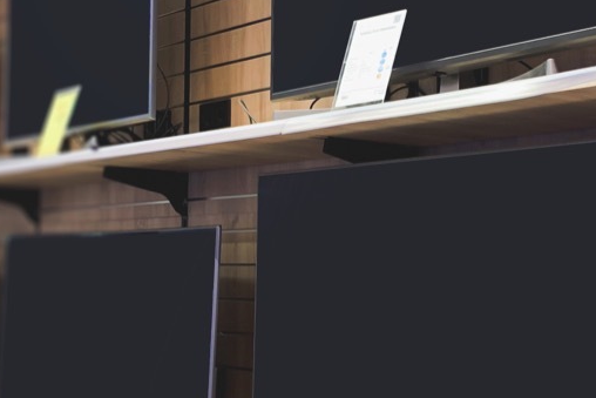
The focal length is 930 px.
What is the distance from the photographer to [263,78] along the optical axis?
2.10 m

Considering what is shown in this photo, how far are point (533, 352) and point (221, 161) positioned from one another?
0.93 meters

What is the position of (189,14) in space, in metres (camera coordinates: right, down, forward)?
(-0.26, -0.44, 2.28)

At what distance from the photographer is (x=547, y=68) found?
4.35 feet

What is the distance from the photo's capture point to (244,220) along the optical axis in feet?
6.78

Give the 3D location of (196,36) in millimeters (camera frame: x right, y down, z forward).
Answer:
(-244, -390, 2287)

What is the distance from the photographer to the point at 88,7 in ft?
7.93

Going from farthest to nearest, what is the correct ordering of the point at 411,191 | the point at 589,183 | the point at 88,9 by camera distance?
1. the point at 88,9
2. the point at 411,191
3. the point at 589,183

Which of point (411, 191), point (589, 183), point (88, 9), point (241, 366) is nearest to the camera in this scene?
point (589, 183)

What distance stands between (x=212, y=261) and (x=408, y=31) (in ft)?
2.00

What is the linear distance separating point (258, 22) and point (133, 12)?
33 centimetres

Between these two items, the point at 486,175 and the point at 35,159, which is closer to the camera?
the point at 486,175

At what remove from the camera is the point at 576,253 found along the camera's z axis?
1.23 meters

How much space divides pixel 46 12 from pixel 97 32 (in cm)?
33

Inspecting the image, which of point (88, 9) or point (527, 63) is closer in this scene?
point (527, 63)

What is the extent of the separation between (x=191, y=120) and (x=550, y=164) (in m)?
1.17

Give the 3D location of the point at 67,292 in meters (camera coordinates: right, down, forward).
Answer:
(-0.58, 0.24, 2.37)

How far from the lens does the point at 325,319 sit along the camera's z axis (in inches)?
62.5

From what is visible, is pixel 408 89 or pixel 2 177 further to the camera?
pixel 2 177

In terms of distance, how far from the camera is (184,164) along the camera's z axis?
6.81 ft

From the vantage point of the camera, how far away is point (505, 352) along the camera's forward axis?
4.29ft

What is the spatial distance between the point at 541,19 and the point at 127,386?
1.25m

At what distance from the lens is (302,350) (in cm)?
162
